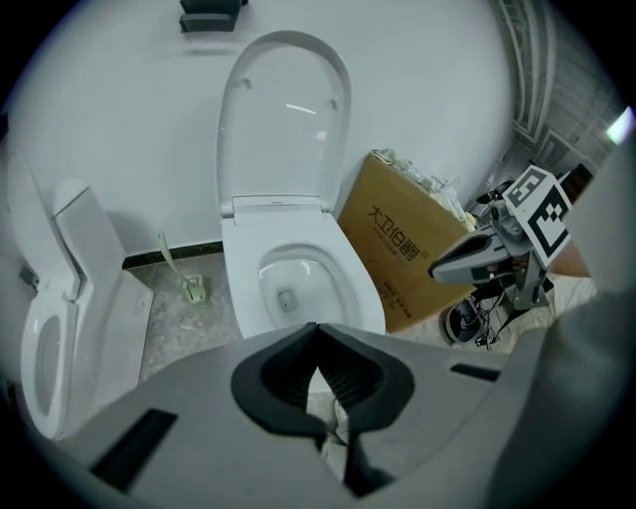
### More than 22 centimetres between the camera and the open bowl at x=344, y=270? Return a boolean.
true

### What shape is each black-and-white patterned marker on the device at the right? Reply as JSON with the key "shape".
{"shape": "square"}

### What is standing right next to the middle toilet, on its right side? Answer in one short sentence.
A brown cardboard box is standing next to it.

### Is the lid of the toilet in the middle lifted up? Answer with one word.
Yes

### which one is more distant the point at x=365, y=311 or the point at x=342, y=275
point at x=342, y=275

